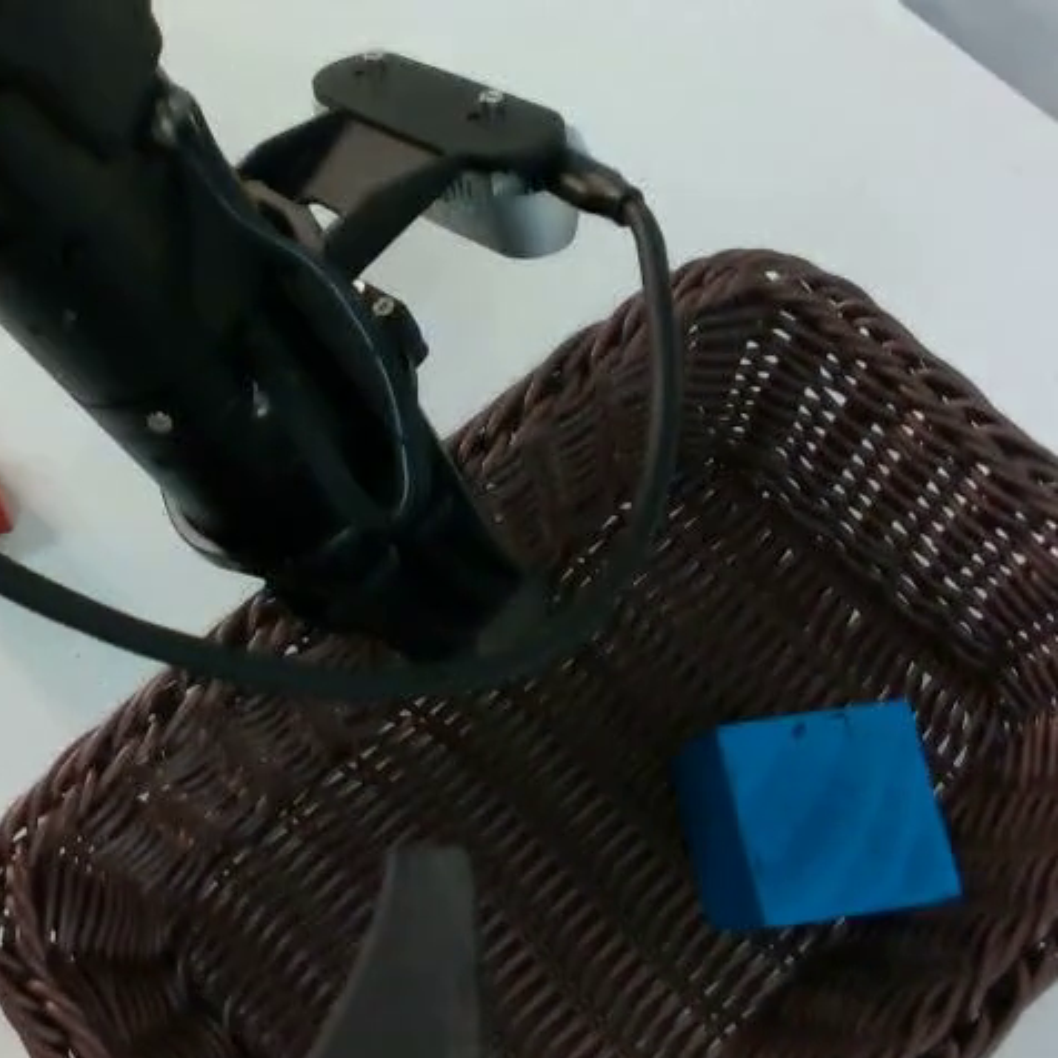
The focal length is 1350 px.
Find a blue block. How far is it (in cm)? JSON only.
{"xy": [814, 821], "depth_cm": 34.2}
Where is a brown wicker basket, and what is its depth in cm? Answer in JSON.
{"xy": [176, 890], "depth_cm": 36.9}
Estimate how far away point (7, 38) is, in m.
0.196
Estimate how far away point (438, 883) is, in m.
0.106
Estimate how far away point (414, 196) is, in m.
0.266
